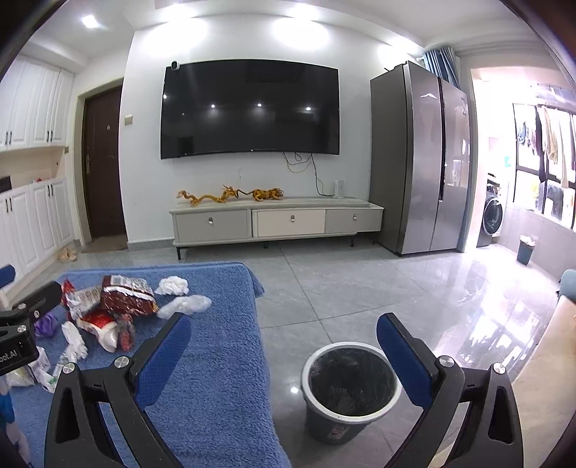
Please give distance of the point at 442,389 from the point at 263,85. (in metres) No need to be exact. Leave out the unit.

2.0

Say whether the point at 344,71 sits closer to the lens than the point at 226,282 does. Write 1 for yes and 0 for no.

0

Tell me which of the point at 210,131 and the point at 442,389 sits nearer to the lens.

point at 442,389

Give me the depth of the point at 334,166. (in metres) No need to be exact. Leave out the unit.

2.0

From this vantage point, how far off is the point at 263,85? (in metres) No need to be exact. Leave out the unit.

1.5

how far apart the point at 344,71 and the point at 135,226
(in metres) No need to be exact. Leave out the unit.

2.5

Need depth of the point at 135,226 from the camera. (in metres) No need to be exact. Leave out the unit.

1.7

